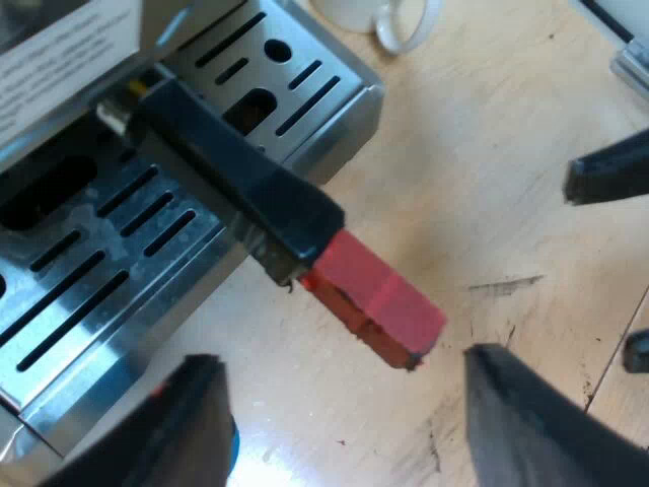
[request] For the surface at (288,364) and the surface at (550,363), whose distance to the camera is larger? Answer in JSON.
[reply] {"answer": "surface at (550,363)"}
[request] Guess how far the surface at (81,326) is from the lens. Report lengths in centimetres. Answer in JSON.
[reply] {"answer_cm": 29.5}
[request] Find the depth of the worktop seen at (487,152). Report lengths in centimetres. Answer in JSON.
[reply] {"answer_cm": 50.4}
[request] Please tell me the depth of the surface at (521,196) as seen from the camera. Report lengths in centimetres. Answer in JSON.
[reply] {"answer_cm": 49.6}
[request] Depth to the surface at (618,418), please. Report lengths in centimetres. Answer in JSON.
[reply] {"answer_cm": 43.9}
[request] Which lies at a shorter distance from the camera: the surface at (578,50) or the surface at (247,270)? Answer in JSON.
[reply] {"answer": "surface at (247,270)"}
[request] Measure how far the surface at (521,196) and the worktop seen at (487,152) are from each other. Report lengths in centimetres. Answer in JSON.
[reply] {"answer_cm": 4.5}
